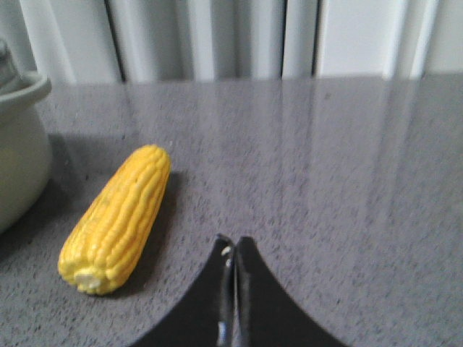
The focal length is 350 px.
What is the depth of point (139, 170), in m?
0.302
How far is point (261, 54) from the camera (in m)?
0.647
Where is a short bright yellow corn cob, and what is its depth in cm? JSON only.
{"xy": [102, 251], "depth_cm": 22.8}
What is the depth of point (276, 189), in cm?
34.9
